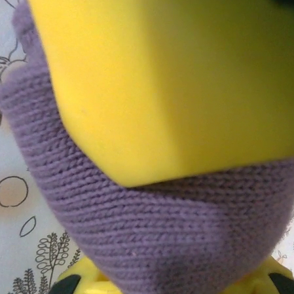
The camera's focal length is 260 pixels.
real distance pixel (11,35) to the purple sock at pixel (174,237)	6cm
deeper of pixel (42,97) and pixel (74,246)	pixel (74,246)
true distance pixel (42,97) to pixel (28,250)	6cm
